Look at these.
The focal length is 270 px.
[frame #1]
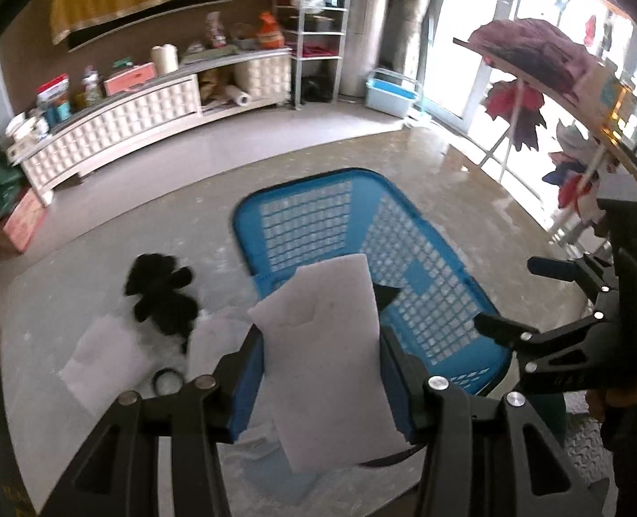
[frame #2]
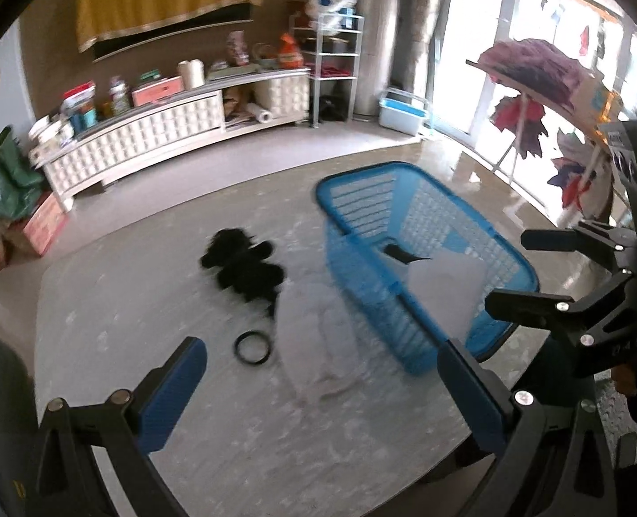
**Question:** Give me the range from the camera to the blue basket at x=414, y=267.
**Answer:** 12.4 inches.

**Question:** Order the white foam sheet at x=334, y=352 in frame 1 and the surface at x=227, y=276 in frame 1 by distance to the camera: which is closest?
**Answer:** The white foam sheet at x=334, y=352 in frame 1.

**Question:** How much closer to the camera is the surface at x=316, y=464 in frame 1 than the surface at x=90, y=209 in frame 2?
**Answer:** 38.5 inches.

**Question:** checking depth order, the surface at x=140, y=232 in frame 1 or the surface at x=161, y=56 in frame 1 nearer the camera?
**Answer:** The surface at x=140, y=232 in frame 1.

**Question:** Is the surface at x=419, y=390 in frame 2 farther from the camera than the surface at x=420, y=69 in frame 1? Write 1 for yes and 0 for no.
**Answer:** 0

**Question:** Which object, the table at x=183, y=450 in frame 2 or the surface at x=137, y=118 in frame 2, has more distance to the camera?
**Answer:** The surface at x=137, y=118 in frame 2.

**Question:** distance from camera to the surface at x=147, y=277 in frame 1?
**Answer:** 11.0 inches.

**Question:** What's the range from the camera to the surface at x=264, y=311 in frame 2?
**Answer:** 13.5 inches.

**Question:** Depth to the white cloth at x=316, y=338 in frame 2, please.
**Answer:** 12.4 inches.

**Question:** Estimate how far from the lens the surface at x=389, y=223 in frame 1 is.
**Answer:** 11.3 inches.

